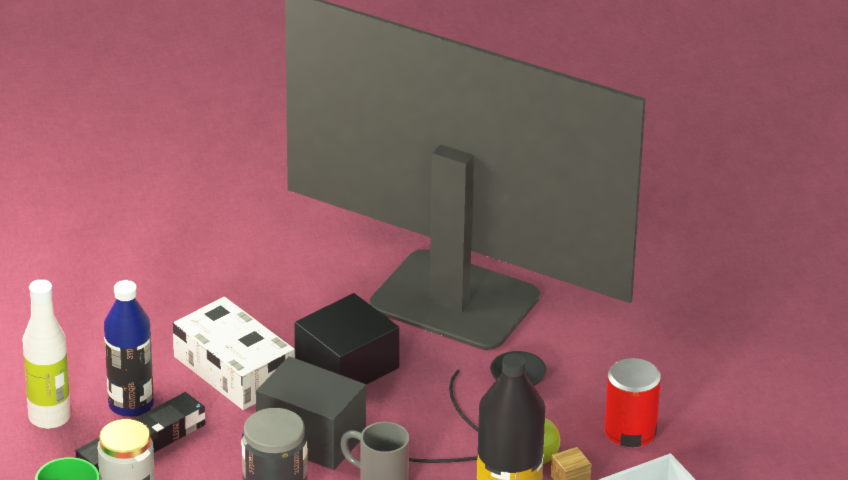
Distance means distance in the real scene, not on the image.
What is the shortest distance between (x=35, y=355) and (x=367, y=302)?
564 mm

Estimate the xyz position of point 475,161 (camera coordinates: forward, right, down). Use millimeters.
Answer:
(4726, 74, -113)

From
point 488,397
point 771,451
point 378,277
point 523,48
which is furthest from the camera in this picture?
point 523,48

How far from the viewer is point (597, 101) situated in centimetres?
455.7

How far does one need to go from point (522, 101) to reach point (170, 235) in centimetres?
68.8

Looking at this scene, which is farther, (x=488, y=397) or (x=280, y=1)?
(x=280, y=1)

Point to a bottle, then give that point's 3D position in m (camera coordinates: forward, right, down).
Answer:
[128, 354], at (4.606, -0.415, 0.161)

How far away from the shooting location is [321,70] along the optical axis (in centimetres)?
477.7

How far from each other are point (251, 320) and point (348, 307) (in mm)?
142

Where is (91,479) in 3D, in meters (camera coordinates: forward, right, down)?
(4.461, -0.453, 0.326)

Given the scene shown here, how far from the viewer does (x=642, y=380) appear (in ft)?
15.03

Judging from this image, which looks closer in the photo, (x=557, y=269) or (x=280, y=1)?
(x=557, y=269)

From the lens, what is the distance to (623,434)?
461.7cm

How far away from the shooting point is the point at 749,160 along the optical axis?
520.5 centimetres

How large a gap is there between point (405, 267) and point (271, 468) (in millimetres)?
602

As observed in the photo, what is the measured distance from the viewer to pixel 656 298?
16.119 ft

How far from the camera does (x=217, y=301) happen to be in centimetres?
478.8

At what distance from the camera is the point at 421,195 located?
15.791ft
